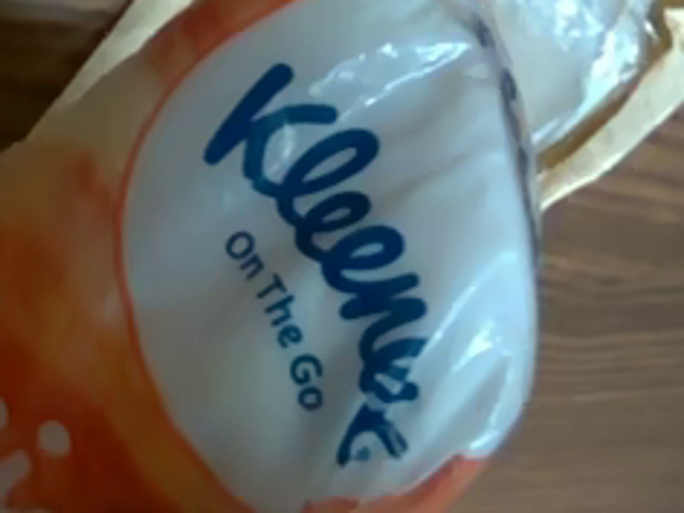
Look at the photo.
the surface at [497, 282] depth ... 7.5 centimeters
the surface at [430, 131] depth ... 7.3 centimeters
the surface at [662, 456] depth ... 32.2 centimeters
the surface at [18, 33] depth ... 15.8 centimeters
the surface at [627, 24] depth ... 16.7 centimeters
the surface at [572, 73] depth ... 16.6 centimeters
